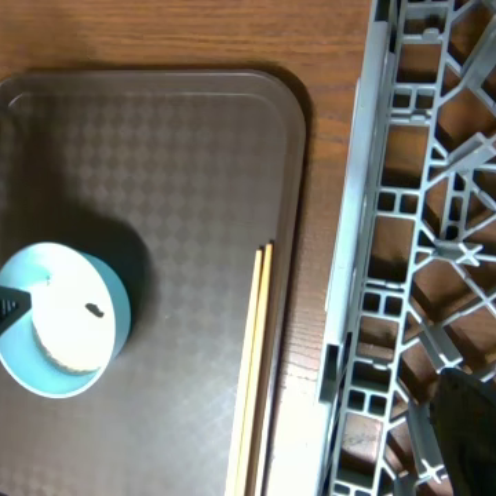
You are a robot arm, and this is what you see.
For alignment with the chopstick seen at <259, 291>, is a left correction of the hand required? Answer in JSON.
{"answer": false}
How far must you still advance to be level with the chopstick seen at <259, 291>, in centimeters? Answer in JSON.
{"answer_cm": 21.7}
